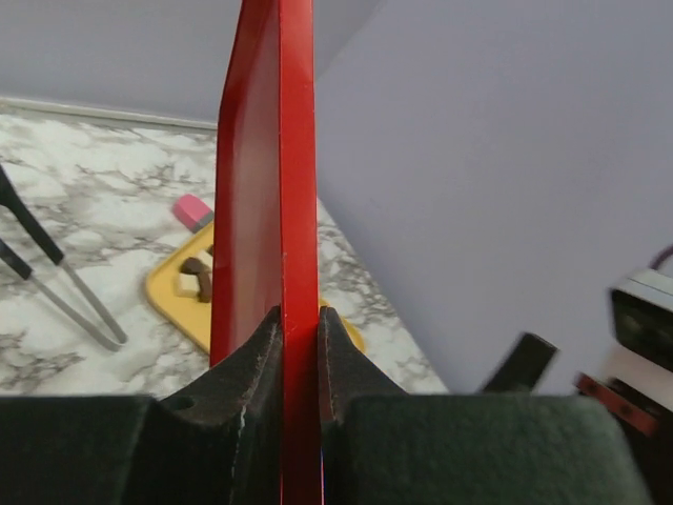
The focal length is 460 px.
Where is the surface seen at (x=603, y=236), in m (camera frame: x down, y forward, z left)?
(-0.025, 0.695, -0.404)

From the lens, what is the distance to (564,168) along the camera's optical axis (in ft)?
2.335

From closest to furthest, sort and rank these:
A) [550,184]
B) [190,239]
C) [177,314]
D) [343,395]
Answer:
[343,395]
[177,314]
[190,239]
[550,184]

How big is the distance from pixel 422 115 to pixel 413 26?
156 mm

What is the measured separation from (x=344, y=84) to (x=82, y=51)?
481 mm

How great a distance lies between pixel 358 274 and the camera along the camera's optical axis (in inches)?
33.99

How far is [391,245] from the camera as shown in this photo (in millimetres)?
892

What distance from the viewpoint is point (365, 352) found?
73.5 centimetres

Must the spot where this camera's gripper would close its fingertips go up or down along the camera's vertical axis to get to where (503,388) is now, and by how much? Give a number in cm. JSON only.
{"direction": "down", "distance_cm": 5.9}

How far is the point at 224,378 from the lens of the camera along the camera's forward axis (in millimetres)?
85

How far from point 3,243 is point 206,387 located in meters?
0.444

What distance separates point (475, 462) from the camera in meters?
0.031

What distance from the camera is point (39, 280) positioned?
0.447 meters

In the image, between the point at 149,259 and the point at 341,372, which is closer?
the point at 341,372

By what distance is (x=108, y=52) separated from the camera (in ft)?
1.964

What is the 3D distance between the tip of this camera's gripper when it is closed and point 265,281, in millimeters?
18

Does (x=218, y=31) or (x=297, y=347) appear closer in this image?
(x=297, y=347)

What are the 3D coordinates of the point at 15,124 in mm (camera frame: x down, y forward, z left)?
(-155, 540, 390)

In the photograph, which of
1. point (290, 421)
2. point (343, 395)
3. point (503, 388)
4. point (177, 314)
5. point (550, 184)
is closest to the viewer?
point (343, 395)

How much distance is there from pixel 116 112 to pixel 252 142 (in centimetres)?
58.1

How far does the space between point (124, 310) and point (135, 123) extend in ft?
1.104

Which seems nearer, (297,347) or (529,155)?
(297,347)

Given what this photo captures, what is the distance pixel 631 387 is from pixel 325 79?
829 mm

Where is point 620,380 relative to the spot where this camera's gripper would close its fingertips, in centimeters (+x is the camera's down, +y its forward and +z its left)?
(4.8, 9.4, -16.2)

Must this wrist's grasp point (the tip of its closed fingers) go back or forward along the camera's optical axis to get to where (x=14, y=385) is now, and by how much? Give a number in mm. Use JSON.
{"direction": "forward", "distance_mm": 231}

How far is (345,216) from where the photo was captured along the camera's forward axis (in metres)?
0.943

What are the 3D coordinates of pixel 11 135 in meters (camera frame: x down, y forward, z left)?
(-0.139, 0.527, 0.386)
